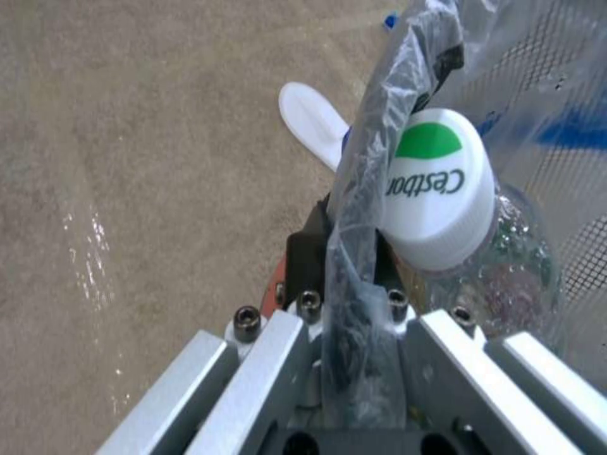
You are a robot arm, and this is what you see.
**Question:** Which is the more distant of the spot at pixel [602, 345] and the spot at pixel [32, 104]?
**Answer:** The spot at pixel [32, 104]

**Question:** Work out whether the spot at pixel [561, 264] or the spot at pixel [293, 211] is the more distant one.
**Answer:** The spot at pixel [293, 211]

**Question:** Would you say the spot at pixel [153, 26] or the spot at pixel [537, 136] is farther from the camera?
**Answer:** The spot at pixel [153, 26]

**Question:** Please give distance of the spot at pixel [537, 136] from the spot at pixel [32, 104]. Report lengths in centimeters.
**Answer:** ~62.7 centimeters

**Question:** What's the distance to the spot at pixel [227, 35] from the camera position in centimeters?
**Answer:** ~64.8 centimeters

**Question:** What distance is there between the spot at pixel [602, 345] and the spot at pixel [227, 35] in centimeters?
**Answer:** ~67.8 centimeters

